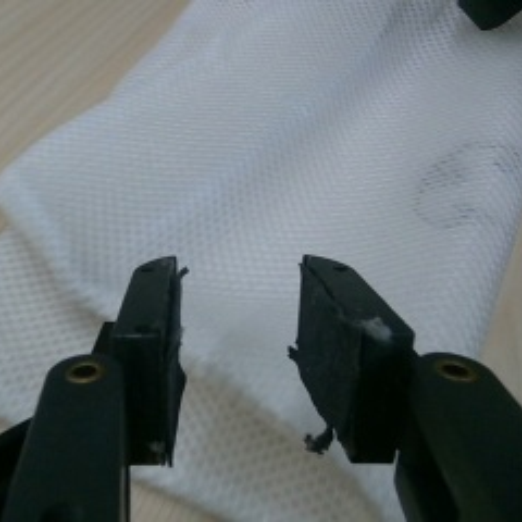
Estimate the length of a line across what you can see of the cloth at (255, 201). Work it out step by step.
True size: about 19.6 cm
Edges: (74, 120), (489, 306)
Size in the image = sqrt((489 - 74)^2 + (306 - 120)^2) = 455 px
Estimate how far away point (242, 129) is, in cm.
23.5
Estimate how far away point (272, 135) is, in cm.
23.3
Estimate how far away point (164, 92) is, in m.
0.246
